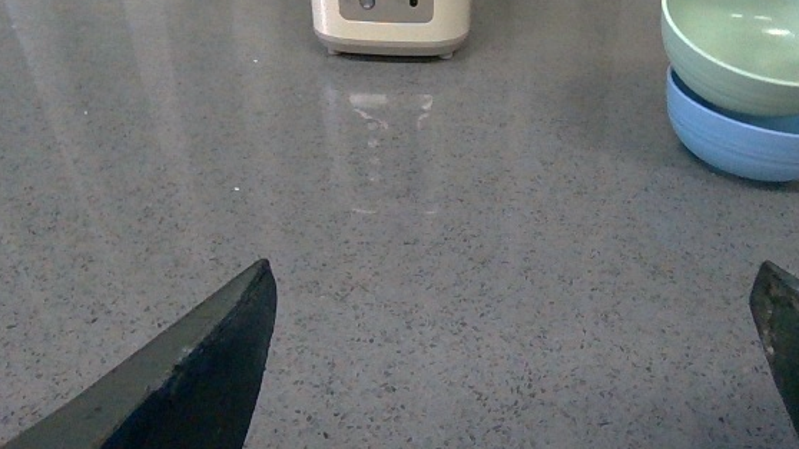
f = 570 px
Nearer to the end effector: the blue bowl @ (765, 149) or the green bowl @ (743, 16)?
Answer: blue bowl
